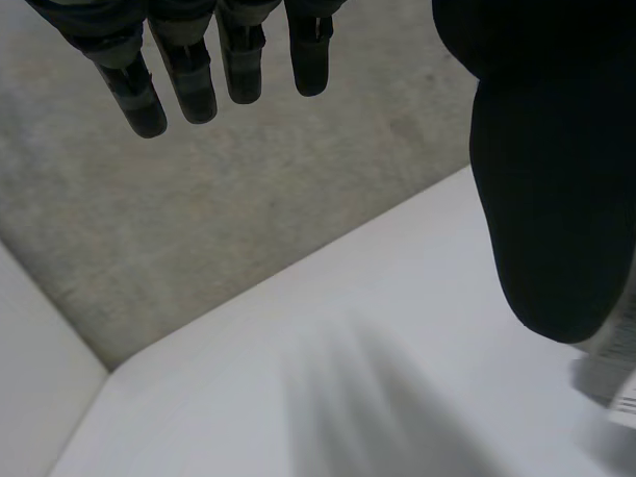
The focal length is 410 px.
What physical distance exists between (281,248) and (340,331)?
0.840 ft

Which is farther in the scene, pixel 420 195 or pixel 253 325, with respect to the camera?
pixel 420 195

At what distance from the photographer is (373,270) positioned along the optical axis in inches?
20.24

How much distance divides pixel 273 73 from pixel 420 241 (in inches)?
12.52

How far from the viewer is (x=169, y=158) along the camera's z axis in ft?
1.961

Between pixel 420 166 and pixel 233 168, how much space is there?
0.293m

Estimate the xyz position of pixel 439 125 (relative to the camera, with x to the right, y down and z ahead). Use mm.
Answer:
(193, -179, 645)

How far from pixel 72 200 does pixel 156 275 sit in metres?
0.159

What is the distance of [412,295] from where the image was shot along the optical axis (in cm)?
42.0

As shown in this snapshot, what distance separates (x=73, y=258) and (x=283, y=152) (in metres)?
0.351

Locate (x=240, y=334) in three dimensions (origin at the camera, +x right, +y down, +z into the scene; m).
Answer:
(-0.099, 0.124, 0.526)

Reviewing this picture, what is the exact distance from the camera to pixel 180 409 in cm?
42.6

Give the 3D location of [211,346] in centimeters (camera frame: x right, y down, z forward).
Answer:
(-13.9, 14.2, 53.5)

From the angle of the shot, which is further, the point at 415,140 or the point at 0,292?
the point at 415,140

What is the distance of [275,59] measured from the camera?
58.8 cm

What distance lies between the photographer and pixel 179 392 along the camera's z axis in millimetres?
461

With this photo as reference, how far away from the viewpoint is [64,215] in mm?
594

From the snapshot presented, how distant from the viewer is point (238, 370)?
446 mm

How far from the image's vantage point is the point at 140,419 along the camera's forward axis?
44.8cm

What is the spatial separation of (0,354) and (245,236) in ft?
1.098
